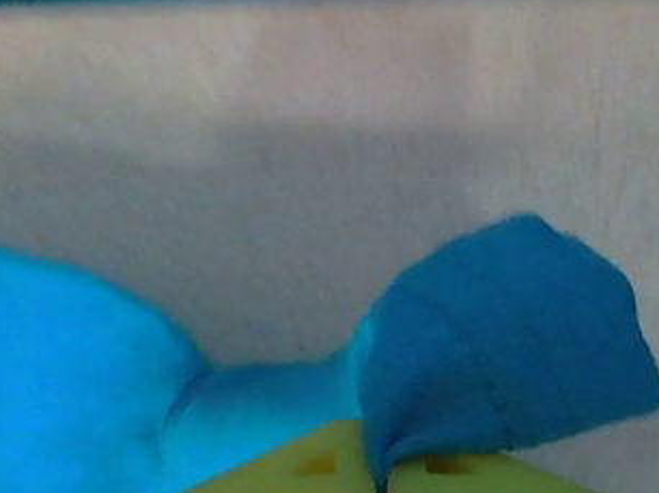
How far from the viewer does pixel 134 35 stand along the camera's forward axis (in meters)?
0.539

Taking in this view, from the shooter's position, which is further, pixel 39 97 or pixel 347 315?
pixel 39 97

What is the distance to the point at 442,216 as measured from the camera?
17.02 inches

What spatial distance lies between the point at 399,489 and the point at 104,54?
509 millimetres

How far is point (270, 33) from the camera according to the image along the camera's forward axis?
0.508 meters

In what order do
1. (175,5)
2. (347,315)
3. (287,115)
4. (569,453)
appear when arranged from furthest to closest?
(175,5), (287,115), (347,315), (569,453)

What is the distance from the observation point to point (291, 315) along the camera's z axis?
437mm

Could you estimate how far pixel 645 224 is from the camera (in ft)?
1.315

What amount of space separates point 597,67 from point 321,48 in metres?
0.159

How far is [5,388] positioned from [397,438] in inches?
12.01

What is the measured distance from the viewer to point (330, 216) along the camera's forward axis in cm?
45.1

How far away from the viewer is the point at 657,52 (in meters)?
0.431

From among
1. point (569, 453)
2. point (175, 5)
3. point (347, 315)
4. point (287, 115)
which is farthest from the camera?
point (175, 5)

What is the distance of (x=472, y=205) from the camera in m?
0.429

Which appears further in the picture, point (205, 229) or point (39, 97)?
point (39, 97)

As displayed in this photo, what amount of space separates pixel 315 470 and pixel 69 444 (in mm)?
292

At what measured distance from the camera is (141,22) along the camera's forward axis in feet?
1.778

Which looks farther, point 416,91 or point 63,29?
point 63,29

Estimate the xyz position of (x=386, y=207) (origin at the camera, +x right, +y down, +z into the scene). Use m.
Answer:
(0.030, -0.021, 0.444)

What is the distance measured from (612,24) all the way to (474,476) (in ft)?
1.367

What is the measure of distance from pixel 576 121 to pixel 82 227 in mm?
283

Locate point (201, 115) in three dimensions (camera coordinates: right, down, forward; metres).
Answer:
(-0.076, -0.079, 0.500)

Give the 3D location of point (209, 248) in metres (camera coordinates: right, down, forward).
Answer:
(-0.064, 0.000, 0.465)
